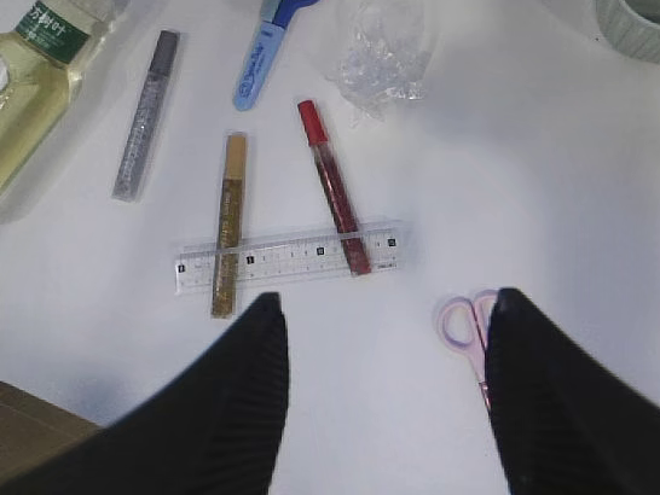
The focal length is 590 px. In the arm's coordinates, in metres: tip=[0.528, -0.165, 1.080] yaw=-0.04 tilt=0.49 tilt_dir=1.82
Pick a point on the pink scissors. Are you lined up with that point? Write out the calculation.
Pink scissors: at (465, 327)
Going straight down, the gripper lands at: (440, 237)
Offset right in the picture: about 0.016 m
Offset up in the picture: about -0.060 m
Picture right, in the arm's axes = (cos(yaw), sin(yaw)) = (cos(-0.04), sin(-0.04)) = (0.999, -0.040)
Picture up, in the arm's axes = (-sin(yaw), cos(yaw)) = (0.040, 0.999)
Move = offset right * picture right + offset up * picture up = 0.016 * (0.999, -0.040) + (-0.060) * (0.040, 0.999) = (0.014, -0.061) m
Goal = tip + move = (0.528, -0.165) + (0.014, -0.061) = (0.542, -0.226) m
Distance to move = sqrt(0.014^2 + (-0.061)^2) = 0.063 m
Lined up (within 0.02 m)? 0.063 >= 0.02, so no
